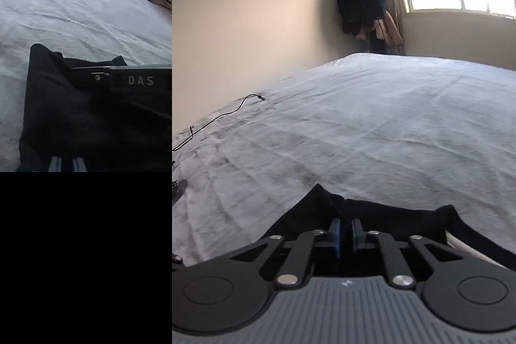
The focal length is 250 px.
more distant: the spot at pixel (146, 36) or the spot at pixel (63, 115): the spot at pixel (146, 36)
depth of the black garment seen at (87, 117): 194 mm
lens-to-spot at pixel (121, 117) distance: 214 mm
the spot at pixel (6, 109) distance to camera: 182 mm
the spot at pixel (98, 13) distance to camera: 475 mm
